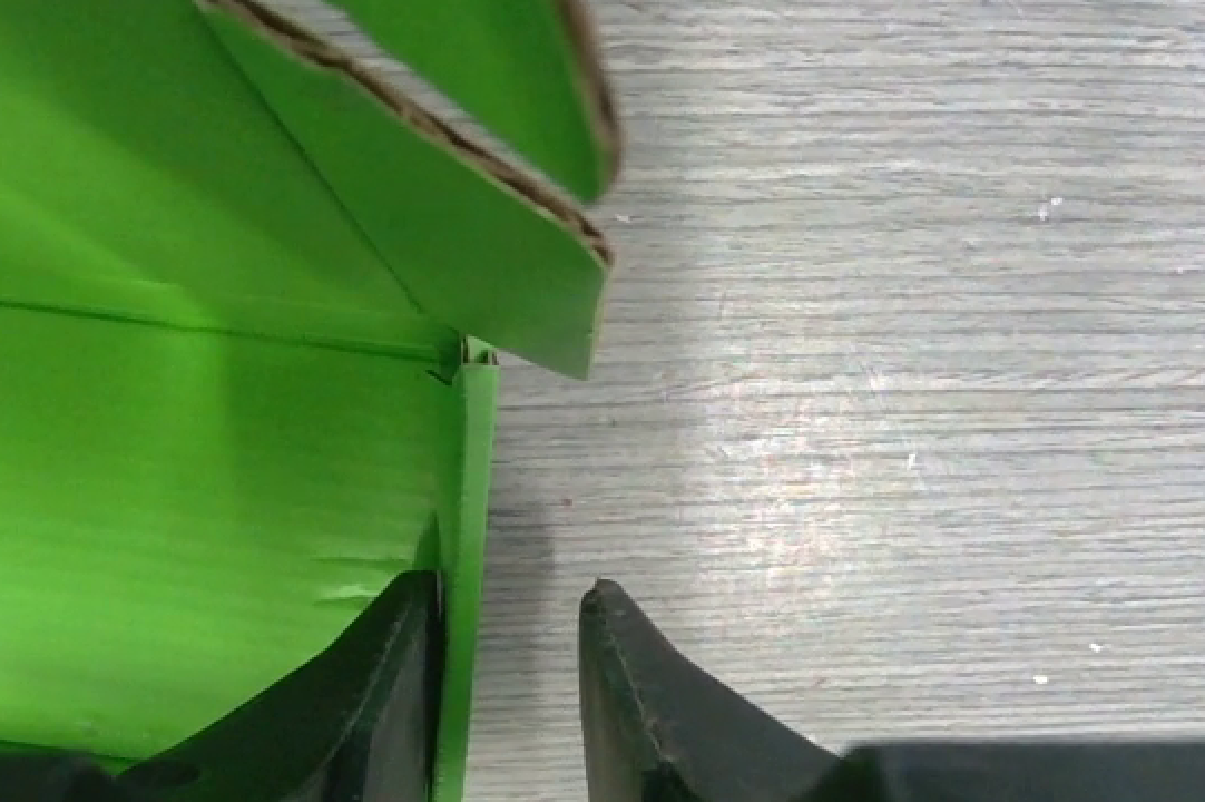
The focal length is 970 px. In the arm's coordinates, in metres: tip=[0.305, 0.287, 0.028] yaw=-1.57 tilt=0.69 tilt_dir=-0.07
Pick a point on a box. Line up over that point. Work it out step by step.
Box: pixel (81, 277)
Going straight down, the gripper lands at: (501, 571)
Offset right in the picture ≈ -0.063 m
Offset up in the picture ≈ 0.049 m
Picture right, in the arm's axes = (cos(yaw), sin(yaw)) = (cos(-1.57), sin(-1.57)) = (0.001, -1.000)
Picture up, in the arm's axes = (-sin(yaw), cos(yaw)) = (1.000, 0.001)
Move = offset right * picture right + offset up * picture up = -0.063 * (0.001, -1.000) + 0.049 * (1.000, 0.001) = (0.049, 0.063) m
Target = tip + move = (0.305, 0.287) + (0.049, 0.063) = (0.354, 0.350) m
Distance to move = sqrt(0.049^2 + 0.063^2) = 0.080 m
Lined up to begin with (within 0.02 m)? 0.080 >= 0.02, so no
